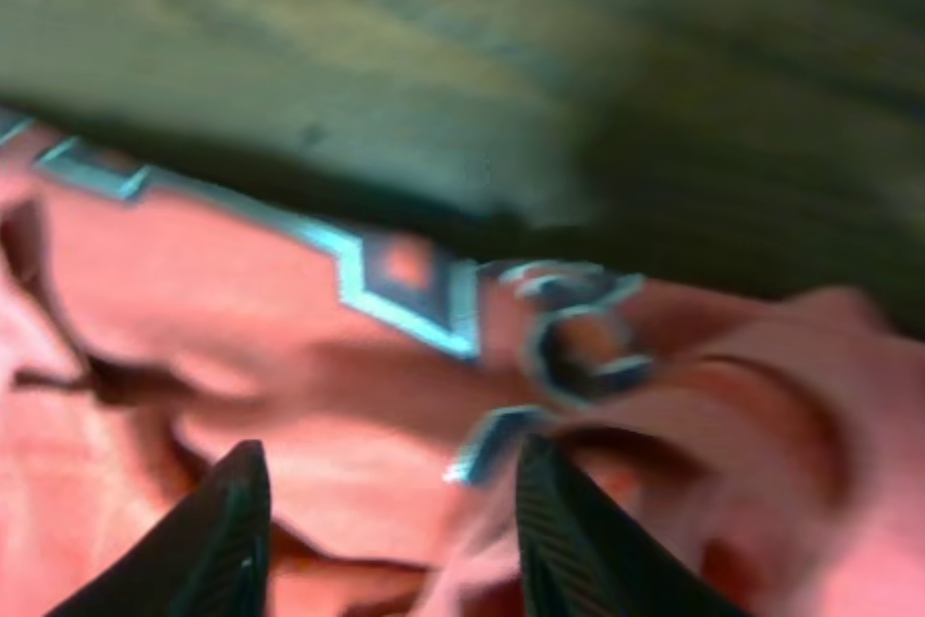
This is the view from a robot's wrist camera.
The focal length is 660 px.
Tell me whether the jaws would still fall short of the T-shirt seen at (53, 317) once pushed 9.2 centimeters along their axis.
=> Nope.
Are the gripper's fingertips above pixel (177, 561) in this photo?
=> Yep.
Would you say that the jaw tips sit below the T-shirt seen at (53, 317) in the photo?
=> Yep.
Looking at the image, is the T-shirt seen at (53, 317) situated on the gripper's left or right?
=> left
